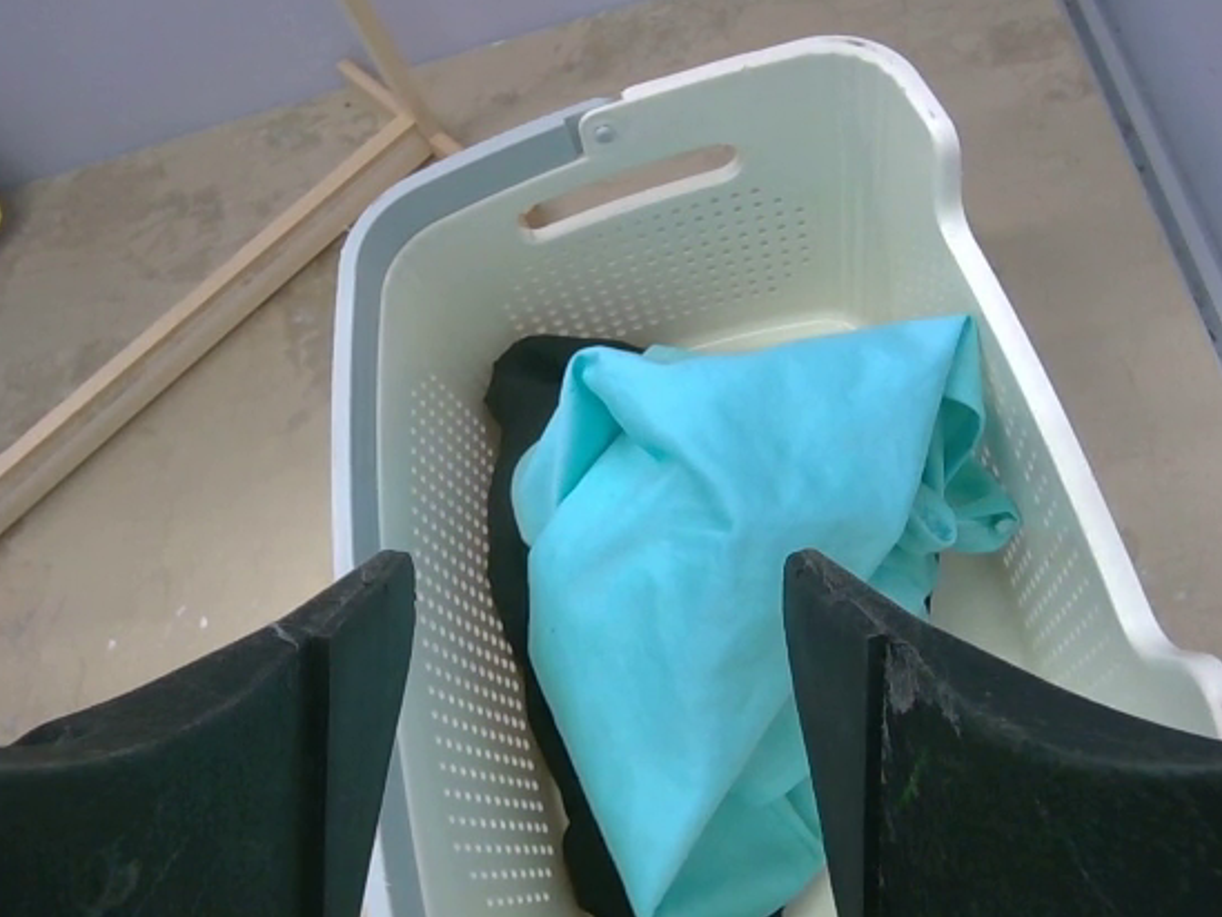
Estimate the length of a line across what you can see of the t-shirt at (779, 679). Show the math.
Physical span ≈ 24.1 cm
Edges: (752, 351), (798, 895)
Span in the image = √((798 − 752)² + (895 − 351)²) = 546 px
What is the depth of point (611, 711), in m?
0.352
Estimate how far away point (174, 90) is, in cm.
75.1
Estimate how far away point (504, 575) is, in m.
0.442
